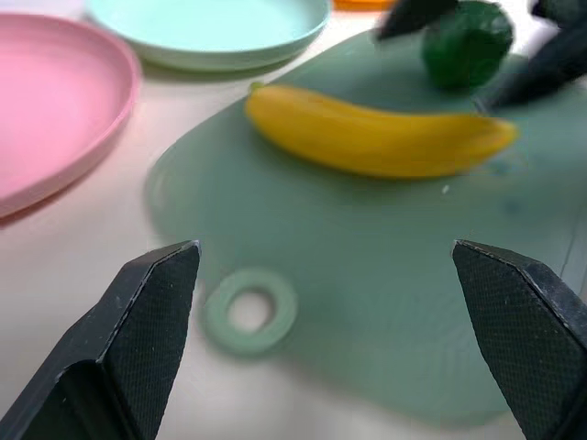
measured depth of the green ball located at (x=467, y=41) - 229 mm
the spot at pixel (x=252, y=156) depth from viewpoint - 207 mm
real distance the spot at pixel (x=127, y=298) to the green ball located at (x=467, y=41) - 251 mm
the spot at pixel (x=142, y=305) depth (from camera) - 68 mm
